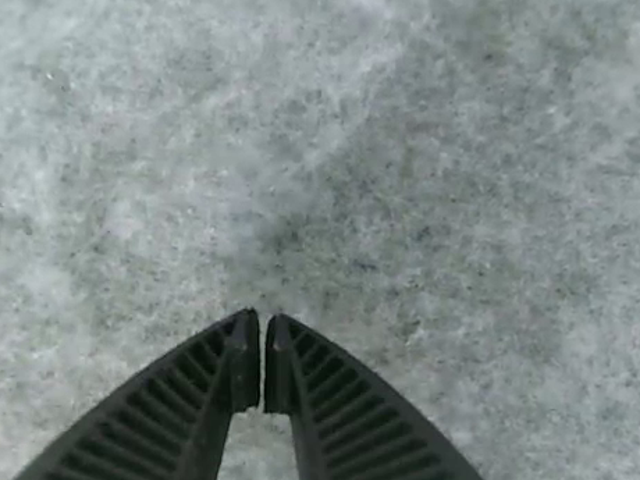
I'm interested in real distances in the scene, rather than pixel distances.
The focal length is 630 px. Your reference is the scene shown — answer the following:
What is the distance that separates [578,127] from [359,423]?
0.09 meters

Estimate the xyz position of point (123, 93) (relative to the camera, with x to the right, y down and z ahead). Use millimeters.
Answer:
(-43, -32, 136)

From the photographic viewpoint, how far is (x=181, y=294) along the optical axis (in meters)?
0.14

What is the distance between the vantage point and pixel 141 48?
13.5cm

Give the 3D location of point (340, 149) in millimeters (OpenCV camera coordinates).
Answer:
(5, -20, 141)

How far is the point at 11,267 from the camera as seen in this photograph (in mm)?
138

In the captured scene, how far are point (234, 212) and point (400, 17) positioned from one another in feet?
0.18

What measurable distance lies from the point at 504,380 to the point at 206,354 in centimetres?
7.4

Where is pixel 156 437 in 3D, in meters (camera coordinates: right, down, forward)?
(-0.024, 0.029, 0.094)

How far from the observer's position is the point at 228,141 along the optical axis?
0.14 m

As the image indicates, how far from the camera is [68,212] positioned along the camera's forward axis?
5.42 inches

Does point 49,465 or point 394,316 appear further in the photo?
point 394,316

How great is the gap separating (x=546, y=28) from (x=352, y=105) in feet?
0.15

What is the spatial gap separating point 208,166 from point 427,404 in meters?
0.07

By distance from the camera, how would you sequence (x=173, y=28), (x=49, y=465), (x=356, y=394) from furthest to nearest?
(x=173, y=28)
(x=356, y=394)
(x=49, y=465)

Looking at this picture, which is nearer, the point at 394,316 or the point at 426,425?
the point at 426,425

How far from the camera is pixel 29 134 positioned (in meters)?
0.14

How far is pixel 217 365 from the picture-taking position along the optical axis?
0.11 meters

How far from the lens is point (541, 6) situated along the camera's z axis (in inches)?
5.64

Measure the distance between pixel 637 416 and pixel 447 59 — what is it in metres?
0.10

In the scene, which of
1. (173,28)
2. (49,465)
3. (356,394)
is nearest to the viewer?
(49,465)

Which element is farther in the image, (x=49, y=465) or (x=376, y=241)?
(x=376, y=241)

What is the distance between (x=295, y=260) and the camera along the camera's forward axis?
0.470 ft
